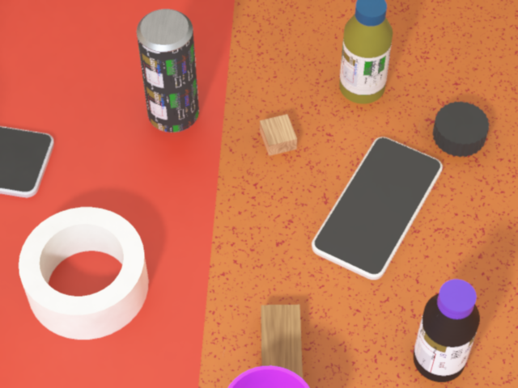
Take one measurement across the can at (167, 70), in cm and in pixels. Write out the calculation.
Real span ≈ 5.1 cm
Edge pixels: (142, 72), (195, 68)
Span in the image = sqrt((195 - 142)^2 + (72 - 68)^2) = 53 px
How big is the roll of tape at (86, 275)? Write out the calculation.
Real span ≈ 12.2 cm
Edge pixels: (64, 210), (106, 335)
Span in the image = sqrt((106 - 64)^2 + (335 - 210)^2) = 132 px
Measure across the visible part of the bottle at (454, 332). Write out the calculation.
Real span ≈ 4.6 cm
Edge pixels: (420, 323), (474, 337)
Span in the image = sqrt((474 - 420)^2 + (337 - 323)^2) = 56 px
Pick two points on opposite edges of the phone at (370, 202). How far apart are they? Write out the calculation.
Real span ≈ 7.4 cm
Edge pixels: (345, 188), (410, 225)
Span in the image = sqrt((410 - 345)^2 + (225 - 188)^2) = 75 px
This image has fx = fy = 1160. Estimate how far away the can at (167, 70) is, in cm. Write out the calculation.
Depth = focal length * real span / span in the image = 1160 * 5.1 / 53 = 111.6 cm
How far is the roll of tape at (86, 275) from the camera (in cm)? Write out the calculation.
Depth = focal length * real span / span in the image = 1160 * 12.2 / 132 = 107.2 cm
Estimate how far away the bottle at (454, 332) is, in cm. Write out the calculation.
Depth = focal length * real span / span in the image = 1160 * 4.6 / 56 = 95.3 cm
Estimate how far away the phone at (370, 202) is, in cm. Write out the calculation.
Depth = focal length * real span / span in the image = 1160 * 7.4 / 75 = 114.5 cm
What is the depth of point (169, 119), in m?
1.155
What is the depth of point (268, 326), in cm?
103.4
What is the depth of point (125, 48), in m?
1.242
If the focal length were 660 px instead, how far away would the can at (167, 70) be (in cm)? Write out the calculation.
Depth = focal length * real span / span in the image = 660 * 5.1 / 53 = 63.5 cm
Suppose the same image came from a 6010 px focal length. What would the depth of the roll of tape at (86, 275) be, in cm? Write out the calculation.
Depth = focal length * real span / span in the image = 6010 * 12.2 / 132 = 555.5 cm
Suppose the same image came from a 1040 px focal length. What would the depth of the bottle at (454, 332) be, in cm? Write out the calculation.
Depth = focal length * real span / span in the image = 1040 * 4.6 / 56 = 85.4 cm
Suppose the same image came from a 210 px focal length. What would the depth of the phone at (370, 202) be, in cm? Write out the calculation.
Depth = focal length * real span / span in the image = 210 * 7.4 / 75 = 20.7 cm
